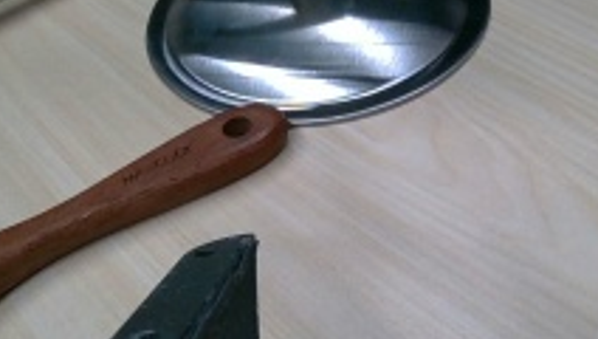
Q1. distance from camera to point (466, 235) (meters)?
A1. 0.185 m.

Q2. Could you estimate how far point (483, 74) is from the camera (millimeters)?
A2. 234 mm.

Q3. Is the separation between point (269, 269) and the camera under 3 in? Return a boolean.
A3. false

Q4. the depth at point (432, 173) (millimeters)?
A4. 205 mm from the camera.

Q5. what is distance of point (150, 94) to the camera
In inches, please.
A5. About 10.0 in from the camera.

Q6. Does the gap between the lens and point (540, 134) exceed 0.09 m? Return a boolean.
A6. true

